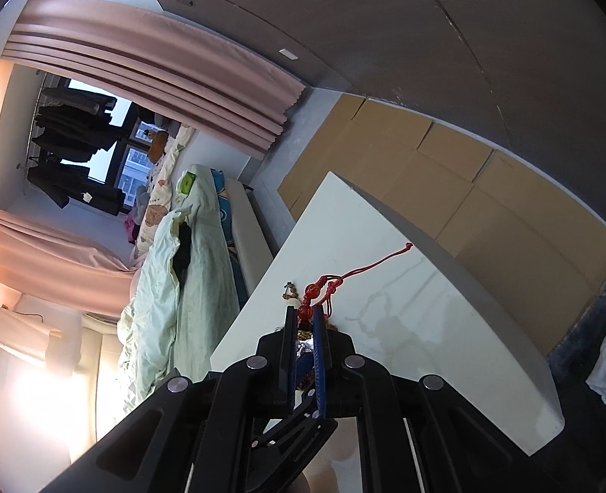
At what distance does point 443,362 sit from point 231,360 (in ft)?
1.218

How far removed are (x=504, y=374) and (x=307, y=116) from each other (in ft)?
5.400

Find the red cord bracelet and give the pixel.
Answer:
(327, 284)

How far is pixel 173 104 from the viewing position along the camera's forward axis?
1246 millimetres

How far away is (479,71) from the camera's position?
0.324 metres

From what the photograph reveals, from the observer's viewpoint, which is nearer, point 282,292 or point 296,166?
point 282,292

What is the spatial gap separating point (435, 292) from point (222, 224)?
102.3 centimetres

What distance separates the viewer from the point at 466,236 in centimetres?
57.3

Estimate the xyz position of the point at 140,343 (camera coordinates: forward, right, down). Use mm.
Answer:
(874, -696, 415)

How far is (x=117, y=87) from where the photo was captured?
1.001 m

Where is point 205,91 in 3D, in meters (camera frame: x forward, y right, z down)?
(1.251, -0.585, -0.934)

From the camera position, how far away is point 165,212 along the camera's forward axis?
177.6cm

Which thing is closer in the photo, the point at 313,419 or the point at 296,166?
the point at 313,419

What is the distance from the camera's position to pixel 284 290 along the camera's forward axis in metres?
0.351

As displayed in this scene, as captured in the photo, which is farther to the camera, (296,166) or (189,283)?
(296,166)

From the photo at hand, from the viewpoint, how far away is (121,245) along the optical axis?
2155 mm

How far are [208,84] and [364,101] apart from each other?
93.0 cm

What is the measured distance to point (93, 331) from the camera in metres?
1.881
